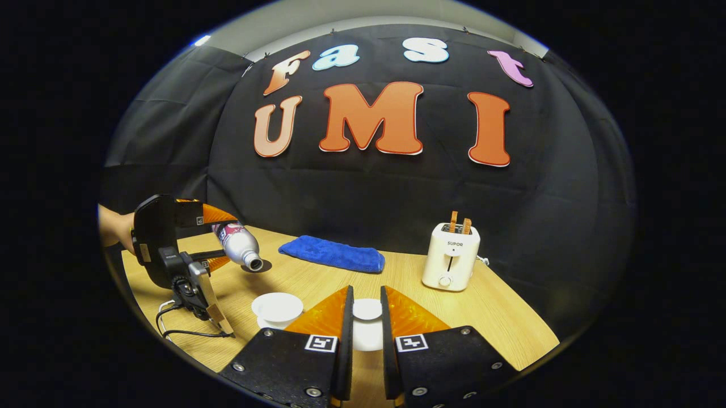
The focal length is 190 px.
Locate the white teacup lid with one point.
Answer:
(367, 310)

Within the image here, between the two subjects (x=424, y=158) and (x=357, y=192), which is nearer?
(x=424, y=158)

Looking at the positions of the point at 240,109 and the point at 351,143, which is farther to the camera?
the point at 240,109

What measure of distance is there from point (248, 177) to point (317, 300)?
712mm

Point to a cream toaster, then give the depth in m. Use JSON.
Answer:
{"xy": [451, 258], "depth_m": 0.339}

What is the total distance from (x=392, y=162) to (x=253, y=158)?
0.633 metres

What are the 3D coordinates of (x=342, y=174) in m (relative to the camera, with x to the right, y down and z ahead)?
(-0.074, -0.128, 0.595)

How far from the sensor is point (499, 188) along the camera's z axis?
0.431m

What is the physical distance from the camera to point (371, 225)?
610 mm

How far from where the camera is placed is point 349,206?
61.5 centimetres

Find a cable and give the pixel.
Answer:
[179,331]

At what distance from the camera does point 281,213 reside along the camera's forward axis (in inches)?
27.76

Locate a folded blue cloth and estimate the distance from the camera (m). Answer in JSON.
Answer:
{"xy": [332, 253], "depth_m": 0.553}

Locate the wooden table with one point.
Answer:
(499, 322)

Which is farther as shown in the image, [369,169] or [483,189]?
[369,169]

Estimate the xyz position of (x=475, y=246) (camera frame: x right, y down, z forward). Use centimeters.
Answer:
(22.8, 8.9, 31.9)

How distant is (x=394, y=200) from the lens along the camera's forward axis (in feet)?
1.849

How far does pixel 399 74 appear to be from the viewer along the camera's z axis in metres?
0.449

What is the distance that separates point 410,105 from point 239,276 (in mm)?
731

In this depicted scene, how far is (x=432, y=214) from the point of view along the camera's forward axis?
538 millimetres

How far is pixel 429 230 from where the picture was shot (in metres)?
0.558

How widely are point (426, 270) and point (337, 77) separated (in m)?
0.794

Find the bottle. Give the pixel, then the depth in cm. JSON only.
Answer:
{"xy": [237, 245], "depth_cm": 21.2}
